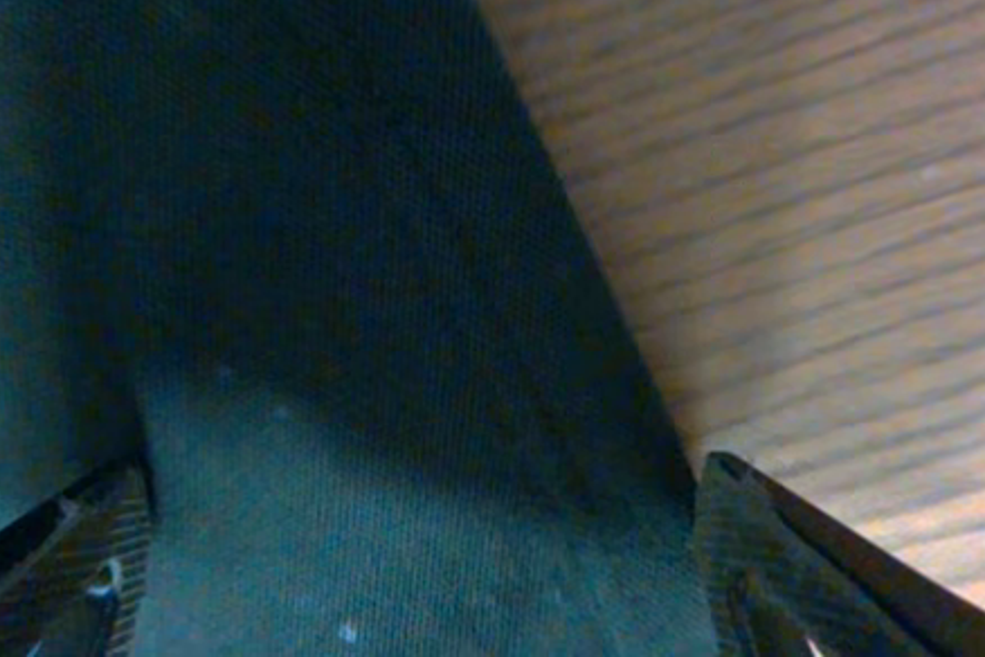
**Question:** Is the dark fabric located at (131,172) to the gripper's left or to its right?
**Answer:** left

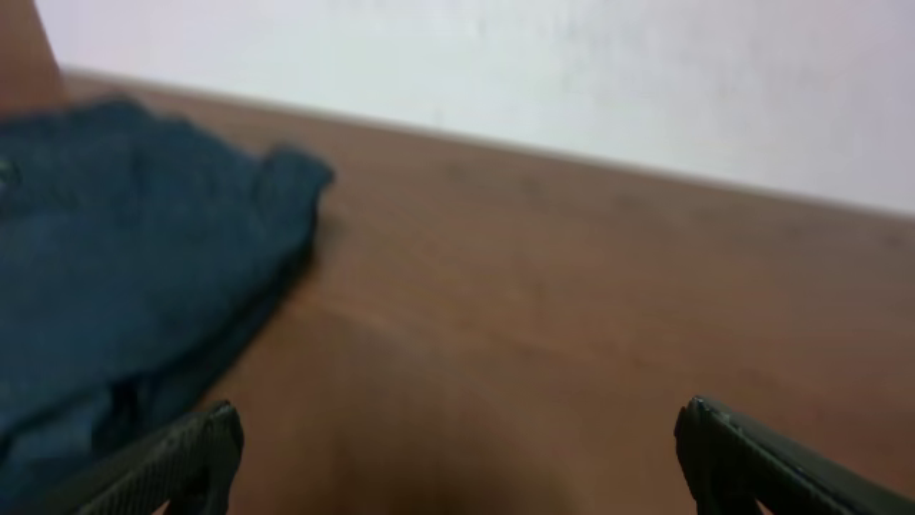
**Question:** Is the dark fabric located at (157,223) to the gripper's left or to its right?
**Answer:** left

